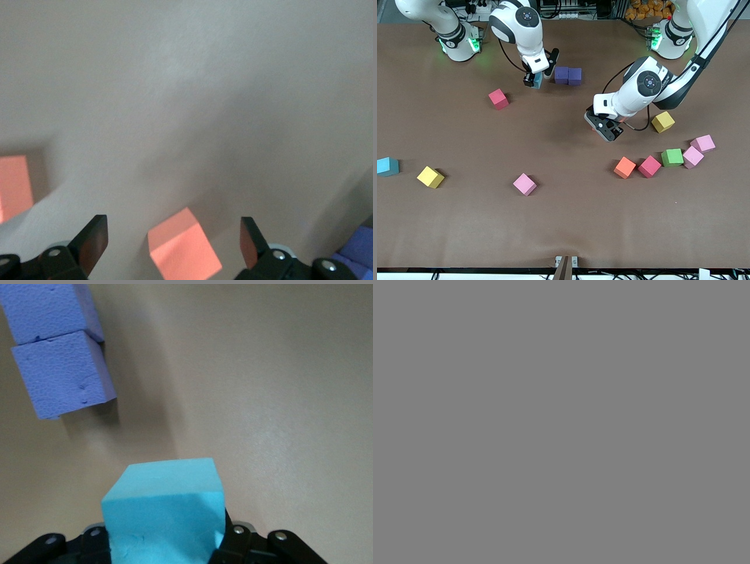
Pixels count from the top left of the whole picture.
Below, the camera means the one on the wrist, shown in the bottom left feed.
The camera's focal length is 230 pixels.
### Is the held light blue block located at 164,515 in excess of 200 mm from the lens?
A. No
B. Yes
A.

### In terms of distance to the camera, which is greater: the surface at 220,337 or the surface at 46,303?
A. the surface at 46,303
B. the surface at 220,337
B.

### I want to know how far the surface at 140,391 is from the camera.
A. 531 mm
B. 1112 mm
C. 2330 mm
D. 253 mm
D.

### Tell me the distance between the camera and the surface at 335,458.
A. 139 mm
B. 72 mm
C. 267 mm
C.

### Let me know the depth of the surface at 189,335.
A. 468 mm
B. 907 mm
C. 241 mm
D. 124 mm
C.

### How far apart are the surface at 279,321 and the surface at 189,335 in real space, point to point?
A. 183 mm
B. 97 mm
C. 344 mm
B.

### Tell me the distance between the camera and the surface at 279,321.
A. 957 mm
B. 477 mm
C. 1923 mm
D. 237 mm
D.

